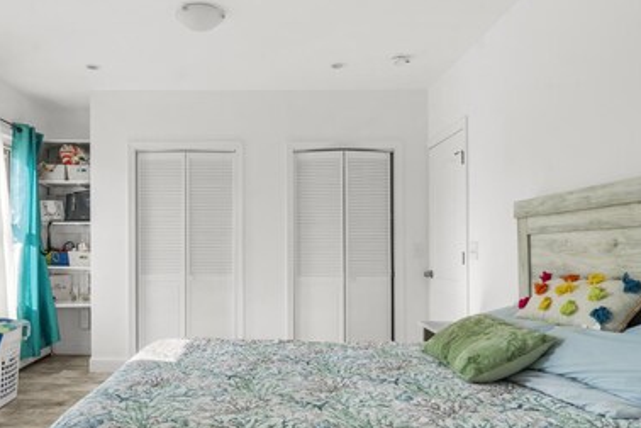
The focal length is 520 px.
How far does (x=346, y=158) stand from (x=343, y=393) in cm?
315

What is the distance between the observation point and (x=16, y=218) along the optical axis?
430cm

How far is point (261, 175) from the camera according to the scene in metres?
4.64

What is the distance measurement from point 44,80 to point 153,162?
3.70 feet

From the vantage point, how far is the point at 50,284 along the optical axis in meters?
4.69

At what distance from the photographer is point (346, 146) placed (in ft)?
15.5

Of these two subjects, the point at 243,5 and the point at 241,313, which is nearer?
the point at 243,5

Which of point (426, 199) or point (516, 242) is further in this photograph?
point (426, 199)

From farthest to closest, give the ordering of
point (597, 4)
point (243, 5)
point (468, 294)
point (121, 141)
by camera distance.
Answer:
point (121, 141), point (468, 294), point (243, 5), point (597, 4)

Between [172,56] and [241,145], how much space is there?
105 centimetres

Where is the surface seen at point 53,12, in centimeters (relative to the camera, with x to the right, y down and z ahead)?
(-160, -120, 302)

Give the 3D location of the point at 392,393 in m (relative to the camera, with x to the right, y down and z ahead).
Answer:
(0.24, 0.61, 1.80)

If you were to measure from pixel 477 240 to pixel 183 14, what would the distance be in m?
2.37

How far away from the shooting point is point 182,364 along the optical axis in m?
2.11

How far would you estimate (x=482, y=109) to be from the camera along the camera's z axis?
11.9ft

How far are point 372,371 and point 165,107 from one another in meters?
3.34

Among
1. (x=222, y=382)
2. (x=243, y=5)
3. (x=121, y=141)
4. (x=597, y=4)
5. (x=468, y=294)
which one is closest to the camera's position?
(x=222, y=382)

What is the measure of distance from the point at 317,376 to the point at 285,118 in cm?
308

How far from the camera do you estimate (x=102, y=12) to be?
120 inches

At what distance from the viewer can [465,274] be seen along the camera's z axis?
3896 mm

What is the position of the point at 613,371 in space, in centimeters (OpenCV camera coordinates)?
(87, 47, 167)

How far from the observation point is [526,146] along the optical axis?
3.00 m

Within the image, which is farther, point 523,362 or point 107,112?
point 107,112
